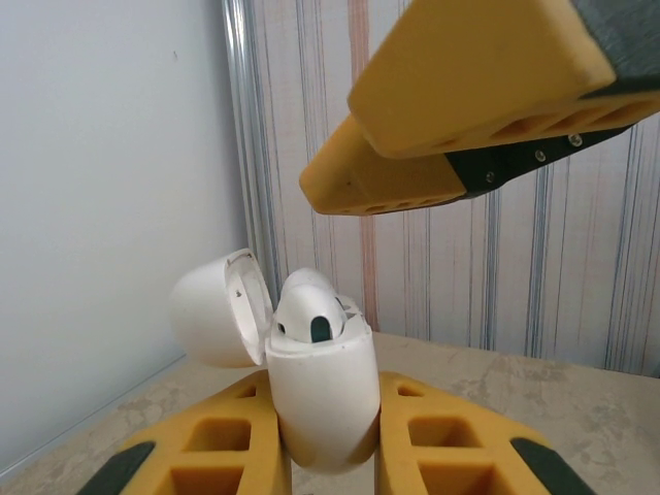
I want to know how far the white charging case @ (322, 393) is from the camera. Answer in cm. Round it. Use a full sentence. The white charging case @ (322, 393) lies at roughly 7 cm from the camera.
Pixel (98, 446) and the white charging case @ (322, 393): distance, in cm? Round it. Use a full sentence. The straight-line distance between pixel (98, 446) and the white charging case @ (322, 393) is 57 cm.
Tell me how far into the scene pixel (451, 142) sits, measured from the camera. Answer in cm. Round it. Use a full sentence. The range from the camera to pixel (451, 142) is 8 cm.
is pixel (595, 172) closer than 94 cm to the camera yep
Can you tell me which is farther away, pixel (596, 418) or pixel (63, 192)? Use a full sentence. From the camera's viewpoint, the farther of pixel (596, 418) and pixel (63, 192) is pixel (63, 192).
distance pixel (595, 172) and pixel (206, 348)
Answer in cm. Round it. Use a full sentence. The straight-line distance between pixel (595, 172) and pixel (206, 348) is 67 cm.
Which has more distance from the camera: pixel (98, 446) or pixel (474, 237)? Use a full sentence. Looking at pixel (474, 237) and pixel (98, 446), the one further back is pixel (474, 237).
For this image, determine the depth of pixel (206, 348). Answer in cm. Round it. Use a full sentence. In this image, the depth of pixel (206, 348) is roughly 8 cm.
